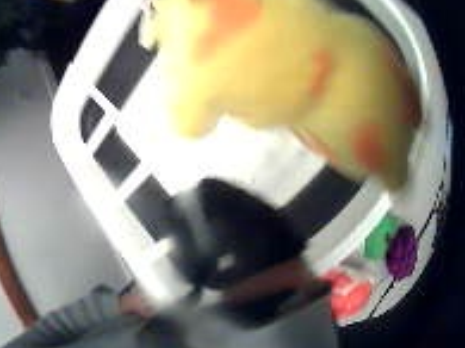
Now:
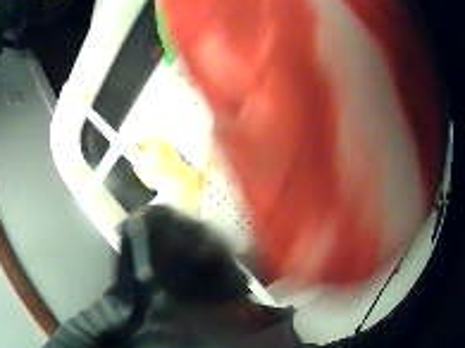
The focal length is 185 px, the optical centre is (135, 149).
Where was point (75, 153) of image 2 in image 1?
[74, 134]
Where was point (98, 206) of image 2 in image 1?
[93, 184]
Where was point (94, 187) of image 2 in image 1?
[90, 166]
